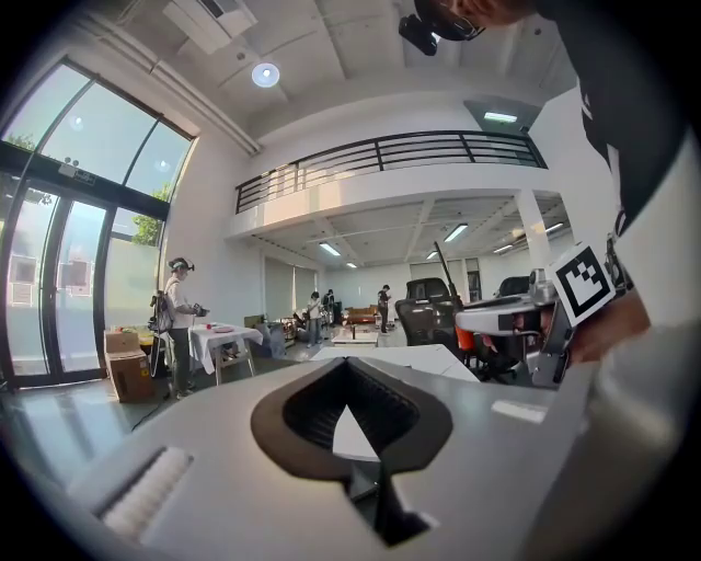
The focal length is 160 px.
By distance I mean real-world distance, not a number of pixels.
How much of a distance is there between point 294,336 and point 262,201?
13.568ft

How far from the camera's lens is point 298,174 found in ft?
9.345

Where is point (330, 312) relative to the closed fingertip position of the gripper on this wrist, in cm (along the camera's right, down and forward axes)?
(-58.9, 108.9, 518.8)

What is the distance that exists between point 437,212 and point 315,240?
2.828m

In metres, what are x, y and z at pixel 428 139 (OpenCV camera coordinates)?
(1.425, -2.444, 2.236)

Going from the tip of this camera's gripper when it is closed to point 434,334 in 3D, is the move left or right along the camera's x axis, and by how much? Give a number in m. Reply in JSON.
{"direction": "right", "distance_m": 0.688}

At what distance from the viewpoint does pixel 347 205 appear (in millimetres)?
2319

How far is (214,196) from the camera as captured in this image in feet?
8.636

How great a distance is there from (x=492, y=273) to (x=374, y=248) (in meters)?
3.813

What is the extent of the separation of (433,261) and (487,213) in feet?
6.663

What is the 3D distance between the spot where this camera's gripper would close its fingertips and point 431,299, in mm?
1178

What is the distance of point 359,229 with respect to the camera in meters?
3.949

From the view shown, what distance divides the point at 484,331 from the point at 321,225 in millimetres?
3257

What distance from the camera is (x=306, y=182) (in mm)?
2766

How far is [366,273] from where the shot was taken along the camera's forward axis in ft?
17.388

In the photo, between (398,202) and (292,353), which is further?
(292,353)

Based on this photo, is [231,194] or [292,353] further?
[292,353]

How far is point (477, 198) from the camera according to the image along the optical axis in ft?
8.370

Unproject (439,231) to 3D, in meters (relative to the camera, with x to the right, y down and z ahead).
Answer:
(2.345, -1.184, 3.829)

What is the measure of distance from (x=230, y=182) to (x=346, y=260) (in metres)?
3.759

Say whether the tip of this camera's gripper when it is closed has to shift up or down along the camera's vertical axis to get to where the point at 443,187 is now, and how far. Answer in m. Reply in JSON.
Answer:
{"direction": "up", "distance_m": 1.314}

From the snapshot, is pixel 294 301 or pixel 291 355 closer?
pixel 291 355

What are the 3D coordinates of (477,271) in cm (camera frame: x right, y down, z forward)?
(396.1, -20.7, 432.3)

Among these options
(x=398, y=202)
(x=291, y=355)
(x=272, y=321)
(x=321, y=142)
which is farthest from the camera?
(x=272, y=321)

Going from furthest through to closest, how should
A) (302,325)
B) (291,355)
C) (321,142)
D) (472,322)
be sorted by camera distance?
(302,325) → (291,355) → (321,142) → (472,322)

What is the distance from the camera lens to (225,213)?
2.926m

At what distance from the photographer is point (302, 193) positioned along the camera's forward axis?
98.39 inches
